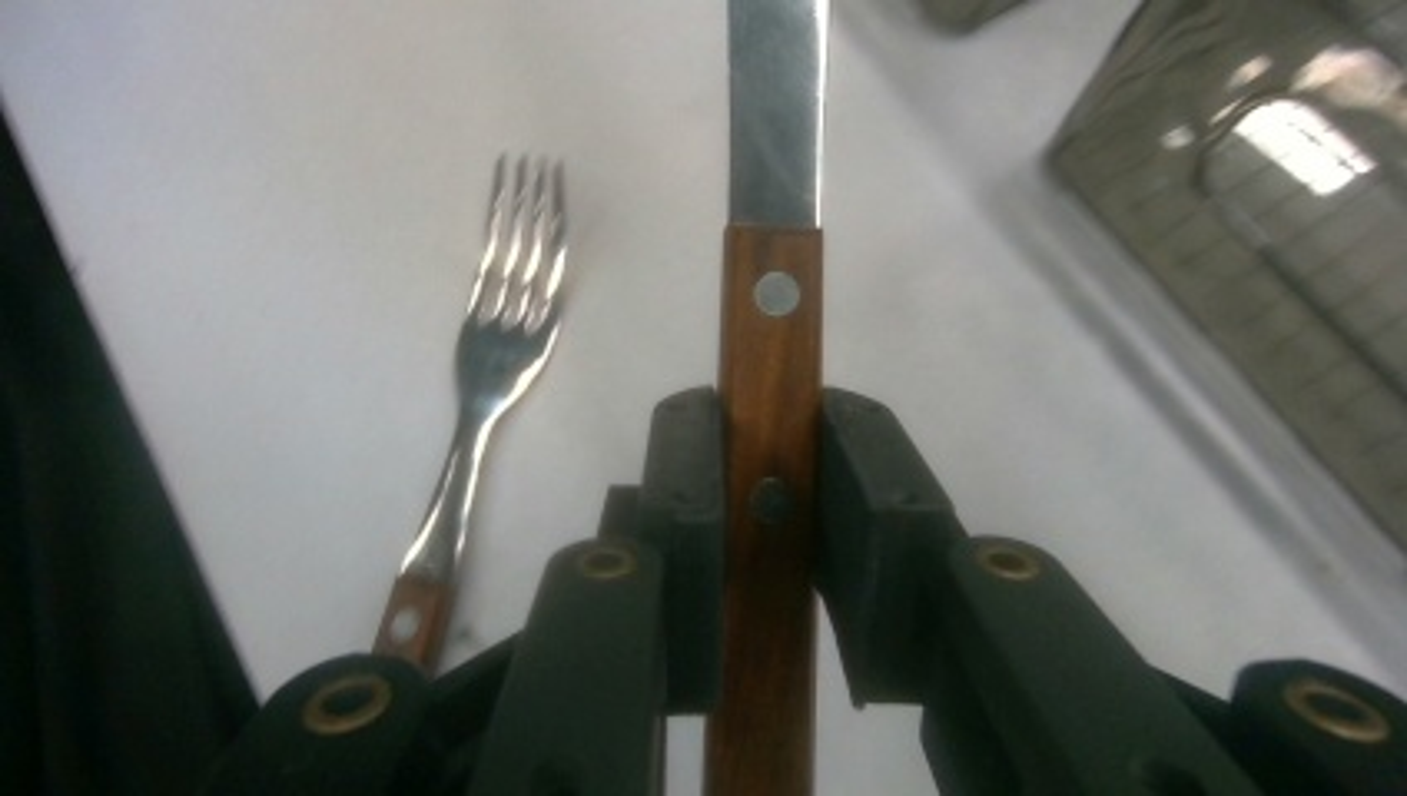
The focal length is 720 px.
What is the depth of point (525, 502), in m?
0.17
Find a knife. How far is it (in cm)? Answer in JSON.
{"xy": [771, 250], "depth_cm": 8.9}
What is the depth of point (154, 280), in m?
0.19
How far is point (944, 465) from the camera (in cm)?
17.7
